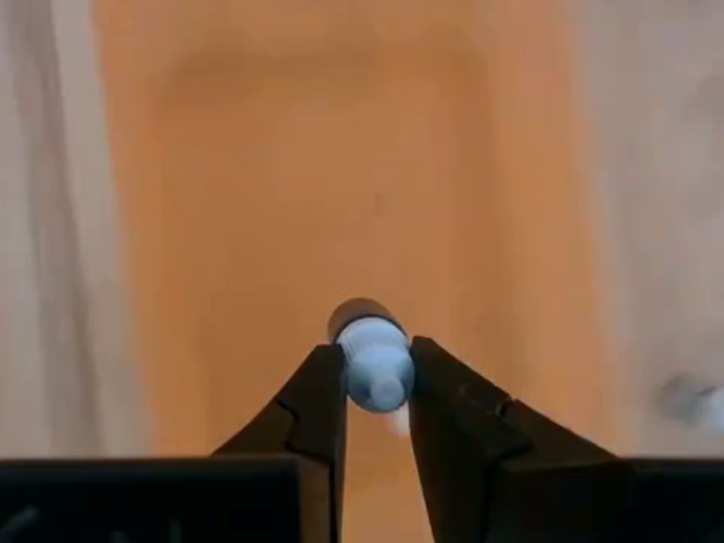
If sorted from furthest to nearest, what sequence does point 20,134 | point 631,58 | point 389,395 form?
point 631,58, point 20,134, point 389,395

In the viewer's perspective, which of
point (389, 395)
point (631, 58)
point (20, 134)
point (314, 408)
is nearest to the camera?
point (314, 408)

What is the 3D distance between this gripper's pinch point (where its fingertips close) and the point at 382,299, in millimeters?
137

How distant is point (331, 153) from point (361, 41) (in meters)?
0.06

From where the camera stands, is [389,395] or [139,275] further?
[139,275]

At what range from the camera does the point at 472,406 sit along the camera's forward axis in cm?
7.3

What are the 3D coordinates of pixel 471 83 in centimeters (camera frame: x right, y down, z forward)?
(5.5, -9.6, 25.2)

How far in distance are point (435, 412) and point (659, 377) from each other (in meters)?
0.24

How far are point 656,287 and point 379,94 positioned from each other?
179 mm

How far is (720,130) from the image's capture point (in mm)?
272

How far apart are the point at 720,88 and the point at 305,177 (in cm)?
22.8

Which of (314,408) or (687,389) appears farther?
(687,389)

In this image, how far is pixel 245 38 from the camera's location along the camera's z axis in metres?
0.24

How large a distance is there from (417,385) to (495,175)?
0.615 feet

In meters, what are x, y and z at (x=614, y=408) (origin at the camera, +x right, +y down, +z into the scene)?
(0.133, 0.072, 0.264)

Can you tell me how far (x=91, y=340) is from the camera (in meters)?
0.23

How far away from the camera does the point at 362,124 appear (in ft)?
0.80

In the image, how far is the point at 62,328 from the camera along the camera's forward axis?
0.23 metres

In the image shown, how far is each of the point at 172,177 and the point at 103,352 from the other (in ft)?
0.30

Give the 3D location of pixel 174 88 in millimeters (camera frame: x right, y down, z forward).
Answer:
(-93, -90, 232)

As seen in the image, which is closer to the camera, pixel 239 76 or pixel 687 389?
pixel 239 76

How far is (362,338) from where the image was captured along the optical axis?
9.6cm

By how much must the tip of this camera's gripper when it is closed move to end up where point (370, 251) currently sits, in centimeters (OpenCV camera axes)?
(0.1, -2.9, 13.6)

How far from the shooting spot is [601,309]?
26.3 cm

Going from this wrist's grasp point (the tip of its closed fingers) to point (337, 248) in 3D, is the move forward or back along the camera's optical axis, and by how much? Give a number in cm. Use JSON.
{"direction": "forward", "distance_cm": 13.4}

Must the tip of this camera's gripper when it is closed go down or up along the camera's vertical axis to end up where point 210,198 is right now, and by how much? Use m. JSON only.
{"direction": "up", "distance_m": 0.055}

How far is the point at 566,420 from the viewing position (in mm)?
260
